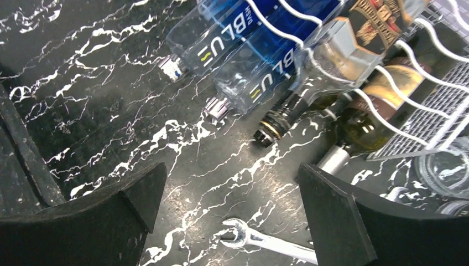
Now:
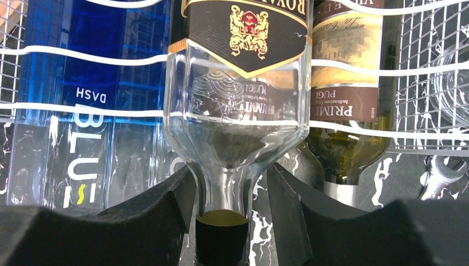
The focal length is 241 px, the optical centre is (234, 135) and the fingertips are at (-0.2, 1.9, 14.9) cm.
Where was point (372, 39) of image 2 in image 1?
[410, 86]
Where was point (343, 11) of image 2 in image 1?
[406, 65]
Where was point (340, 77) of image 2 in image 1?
[381, 93]
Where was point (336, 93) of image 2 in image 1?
[374, 99]
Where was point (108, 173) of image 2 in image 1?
[224, 59]
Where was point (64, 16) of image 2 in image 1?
out of view
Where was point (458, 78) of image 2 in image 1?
[435, 160]
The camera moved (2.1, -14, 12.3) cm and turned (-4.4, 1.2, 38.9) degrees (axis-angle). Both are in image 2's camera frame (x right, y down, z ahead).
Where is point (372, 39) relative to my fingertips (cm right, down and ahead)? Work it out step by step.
Match in image 1: (410, 86)
Lens distortion: small
Without the rotation = (410, 86) rotated by (4.4, -1.2, -38.9) degrees = (332, -33)
Disparity in y = -33 − 39 = -72 px
Pixels from centre = -33 − 135 = -168 px
Depth = (focal length × move down − pixels from centre × move ahead) ÷ disparity = (241 × (-14) − (-168) × 12.3) ÷ (-72) = (-3374 − (-2066.4)) ÷ (-72) = -1307.6 ÷ (-72) = 18.2 cm
Right of the camera ≈ 10.6 cm
Down from the camera ≈ -7.3 cm
From the fingertips = (right, down, depth) − fingertips = (10.6, -7.3, 18.2) − (-0.2, 1.9, 14.9) = (10.8, -9.2, 3.3) cm
Between the fingers? no
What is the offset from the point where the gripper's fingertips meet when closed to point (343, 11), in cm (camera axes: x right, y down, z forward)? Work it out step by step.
Match in image 1: (406, 65)
Lens distortion: small
Without the rotation = (406, 65) rotated by (4.4, -1.2, -38.9) degrees = (316, -48)
Disparity in y = -48 − 11 = -59 px
Pixels from centre = -48 − 135 = -183 px
Depth = (focal length × move down − pixels from centre × move ahead) ÷ disparity = (241 × (-14) − (-183) × 12.3) ÷ (-59) = (-3374 − (-2250.9)) ÷ (-59) = -1123.1 ÷ (-59) = 19.0 cm
Right of the camera ≈ 8.7 cm
Down from the camera ≈ -9.9 cm
From the fingertips = (right, down, depth) − fingertips = (8.7, -9.9, 19.0) − (-0.2, 1.9, 14.9) = (8.9, -11.8, 4.1) cm
Between the fingers? no
